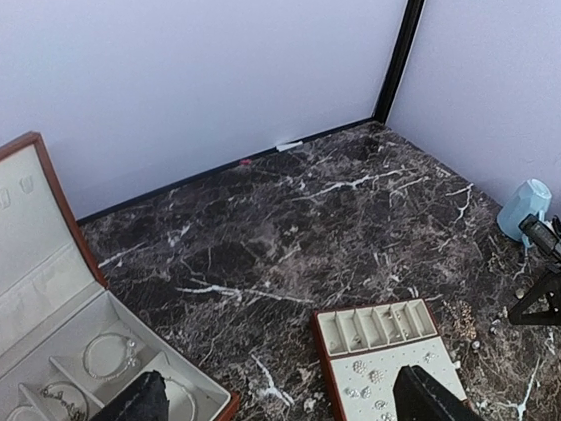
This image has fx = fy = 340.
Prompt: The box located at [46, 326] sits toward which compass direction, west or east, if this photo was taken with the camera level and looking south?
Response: East

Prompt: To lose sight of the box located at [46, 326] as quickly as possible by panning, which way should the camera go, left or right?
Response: Right

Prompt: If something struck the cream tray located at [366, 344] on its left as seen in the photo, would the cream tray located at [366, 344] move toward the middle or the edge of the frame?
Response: The edge

